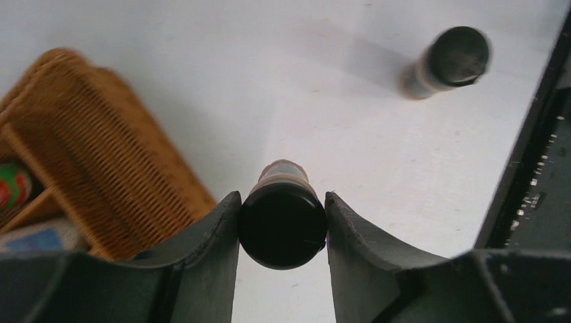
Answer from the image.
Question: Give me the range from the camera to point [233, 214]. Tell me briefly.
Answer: In camera coordinates, point [233, 214] has a depth of 116 mm.

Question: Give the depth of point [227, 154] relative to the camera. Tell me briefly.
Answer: In this image, the depth of point [227, 154] is roughly 341 mm.

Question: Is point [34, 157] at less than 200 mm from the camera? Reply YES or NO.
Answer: NO.

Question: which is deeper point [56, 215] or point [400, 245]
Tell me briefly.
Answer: Given point [56, 215] and point [400, 245], the farther one from the lens is point [56, 215].

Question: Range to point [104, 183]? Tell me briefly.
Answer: The distance from the camera to point [104, 183] is 366 mm.

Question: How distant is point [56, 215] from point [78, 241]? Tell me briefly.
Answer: The vector from point [78, 241] to point [56, 215] has a length of 49 mm.

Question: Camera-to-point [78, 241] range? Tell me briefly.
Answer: The camera is separated from point [78, 241] by 354 mm.

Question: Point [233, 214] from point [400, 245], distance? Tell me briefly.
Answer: Measured in 3D, the distance from point [233, 214] to point [400, 245] is 64 mm.

